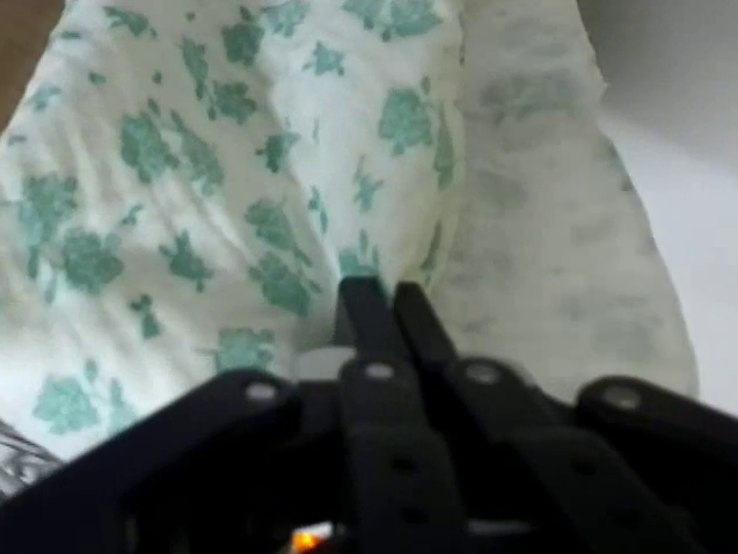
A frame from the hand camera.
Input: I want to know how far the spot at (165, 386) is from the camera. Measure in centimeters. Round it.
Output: 14 cm
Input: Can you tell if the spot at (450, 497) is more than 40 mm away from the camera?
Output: yes
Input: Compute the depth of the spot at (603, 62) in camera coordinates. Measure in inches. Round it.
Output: 16 in
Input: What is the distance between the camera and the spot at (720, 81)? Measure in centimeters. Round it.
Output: 41 cm
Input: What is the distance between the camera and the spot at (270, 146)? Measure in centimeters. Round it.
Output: 17 cm
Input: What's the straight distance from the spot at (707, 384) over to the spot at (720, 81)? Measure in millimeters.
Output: 176 mm
